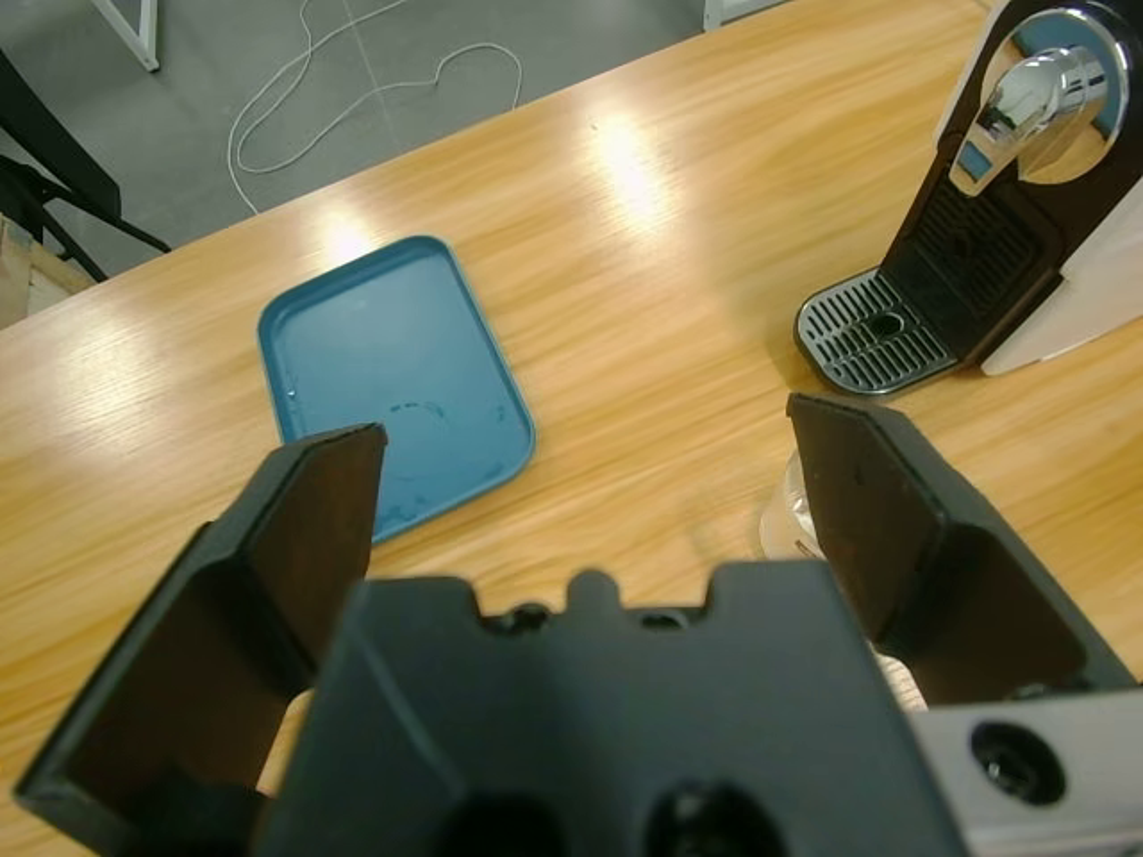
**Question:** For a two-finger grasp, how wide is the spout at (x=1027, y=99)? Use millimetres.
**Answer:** 35 mm

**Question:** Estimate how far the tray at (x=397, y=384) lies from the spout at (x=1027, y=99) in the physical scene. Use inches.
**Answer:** 15.0 in

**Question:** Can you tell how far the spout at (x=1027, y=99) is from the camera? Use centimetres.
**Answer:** 19.8 cm

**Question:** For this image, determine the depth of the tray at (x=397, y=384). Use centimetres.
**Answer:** 40.1 cm

